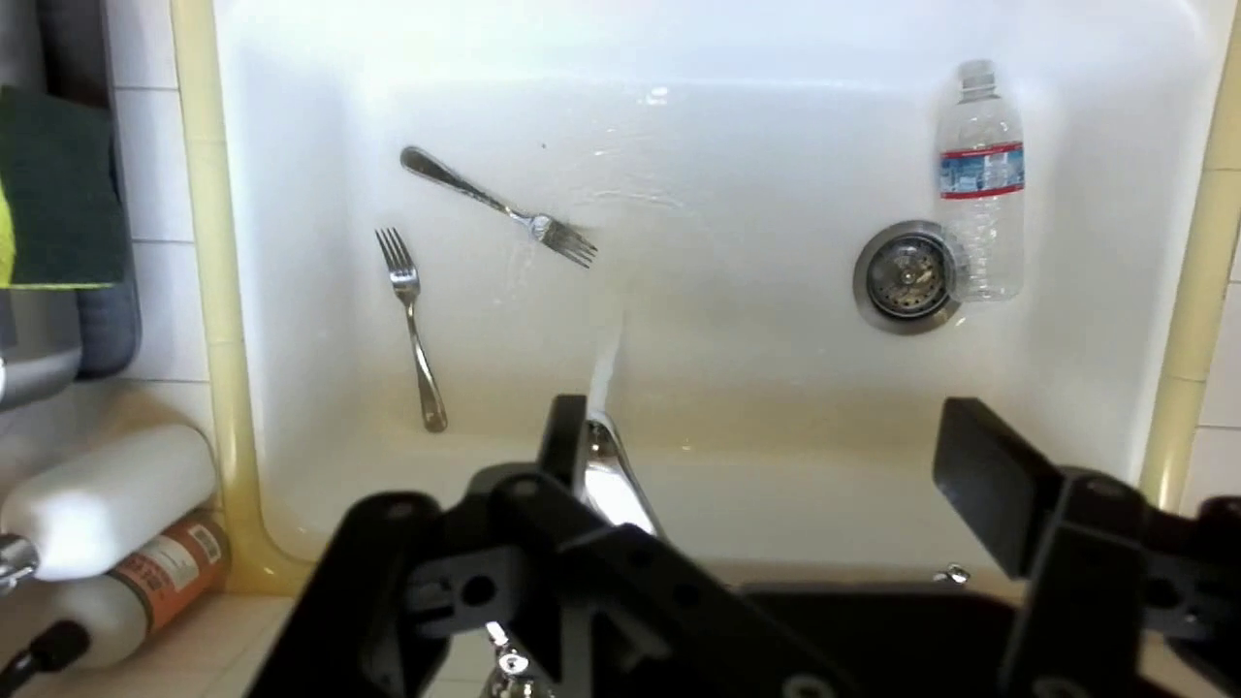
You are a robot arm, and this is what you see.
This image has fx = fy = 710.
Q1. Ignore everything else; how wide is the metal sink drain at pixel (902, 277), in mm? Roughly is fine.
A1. My estimate is 89 mm.

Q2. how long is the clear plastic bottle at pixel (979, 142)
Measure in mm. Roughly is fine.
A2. I'd put the clear plastic bottle at pixel (979, 142) at 208 mm.

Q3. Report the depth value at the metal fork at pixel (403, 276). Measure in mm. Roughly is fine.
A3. It's about 703 mm away.

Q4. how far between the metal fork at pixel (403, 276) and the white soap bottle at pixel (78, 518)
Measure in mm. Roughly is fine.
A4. Around 334 mm.

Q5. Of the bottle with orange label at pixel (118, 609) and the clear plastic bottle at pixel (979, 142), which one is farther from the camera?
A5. The clear plastic bottle is deeper.

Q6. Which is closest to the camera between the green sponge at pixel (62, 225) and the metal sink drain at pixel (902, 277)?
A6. The nearer one is the green sponge.

